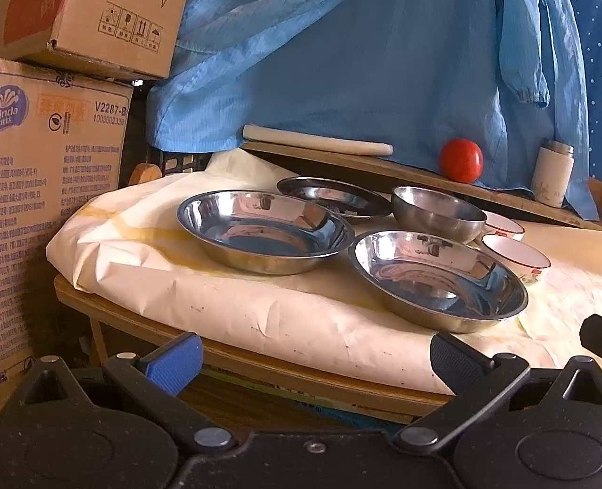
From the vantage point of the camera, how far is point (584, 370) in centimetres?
7.1

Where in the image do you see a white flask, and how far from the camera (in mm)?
(553, 173), 449 mm

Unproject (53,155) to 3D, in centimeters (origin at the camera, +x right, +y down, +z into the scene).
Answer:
(-21.8, -7.8, 24.6)

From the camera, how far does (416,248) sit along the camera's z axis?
346 millimetres

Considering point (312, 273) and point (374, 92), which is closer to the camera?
point (312, 273)

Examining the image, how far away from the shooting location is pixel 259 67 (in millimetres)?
467

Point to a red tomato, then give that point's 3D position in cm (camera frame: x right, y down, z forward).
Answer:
(461, 159), at (23.0, -12.3, 46.1)

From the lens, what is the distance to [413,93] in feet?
1.647

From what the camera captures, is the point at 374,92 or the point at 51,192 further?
the point at 374,92

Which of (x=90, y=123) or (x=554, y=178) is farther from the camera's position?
(x=554, y=178)

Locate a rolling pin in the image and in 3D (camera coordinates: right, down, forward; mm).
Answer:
[317,142], at (24, -151, 505)

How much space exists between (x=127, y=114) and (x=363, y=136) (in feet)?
1.174

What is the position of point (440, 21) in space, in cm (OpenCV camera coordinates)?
(21.6, -35.6, 44.5)

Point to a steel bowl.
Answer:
(438, 213)

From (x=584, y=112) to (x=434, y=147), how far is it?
0.293 m

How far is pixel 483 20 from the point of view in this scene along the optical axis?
0.394 m

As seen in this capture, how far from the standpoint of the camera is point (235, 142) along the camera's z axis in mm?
502

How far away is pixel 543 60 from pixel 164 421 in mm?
639

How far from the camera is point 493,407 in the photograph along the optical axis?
0.215ft

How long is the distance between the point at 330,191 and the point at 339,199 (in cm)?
1.9

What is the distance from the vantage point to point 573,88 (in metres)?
0.412
